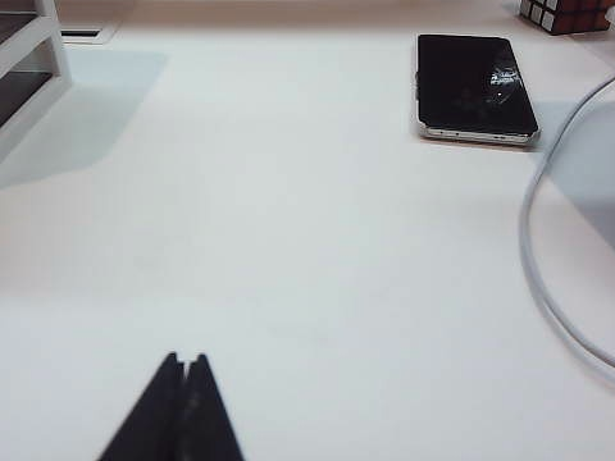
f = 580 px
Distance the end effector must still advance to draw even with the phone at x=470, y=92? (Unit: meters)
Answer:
Something like 0.328 meters.
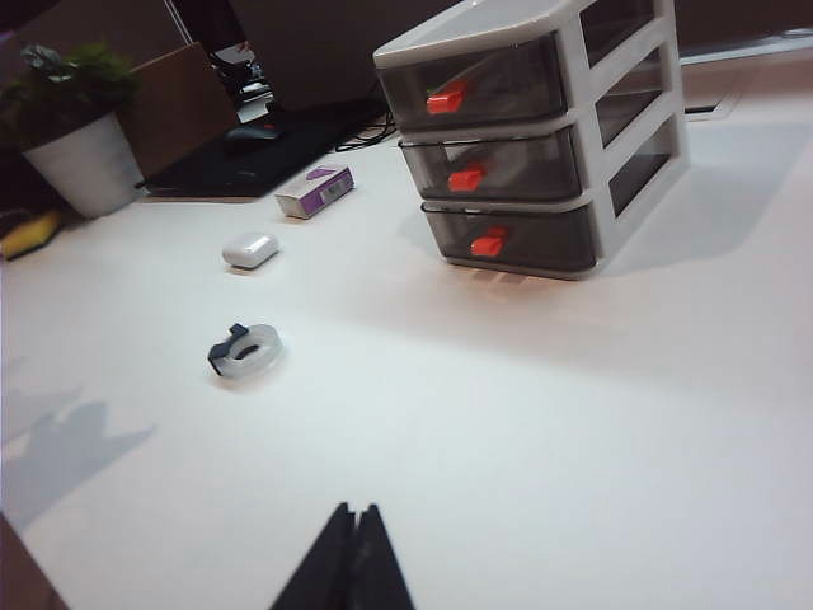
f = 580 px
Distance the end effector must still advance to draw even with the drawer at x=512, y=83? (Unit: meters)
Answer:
Something like 0.272 meters.
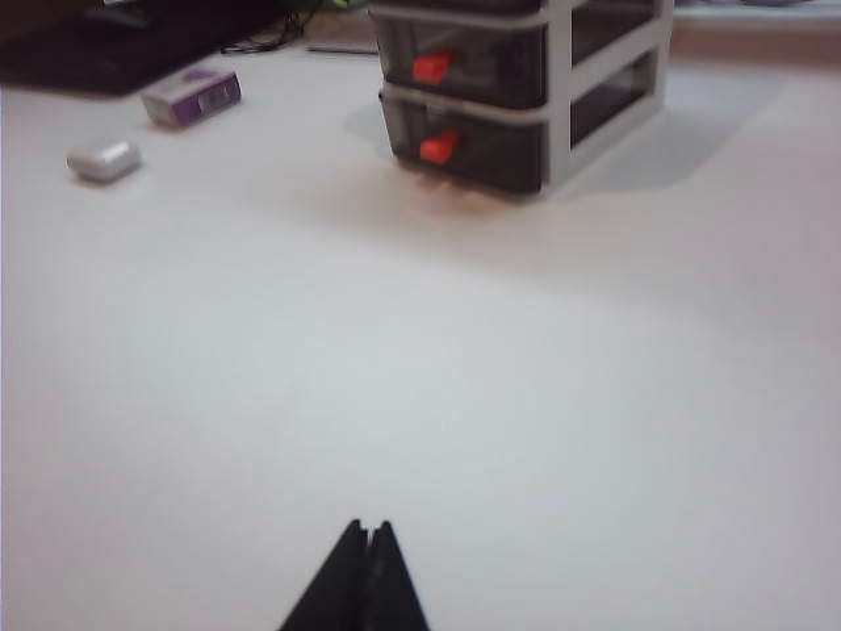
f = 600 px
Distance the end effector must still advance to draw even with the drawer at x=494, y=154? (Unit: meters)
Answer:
Something like 0.299 meters.
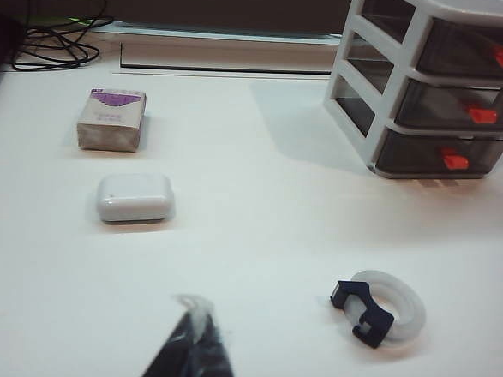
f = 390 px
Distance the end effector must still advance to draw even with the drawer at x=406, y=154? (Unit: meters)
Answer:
Something like 0.270 meters.
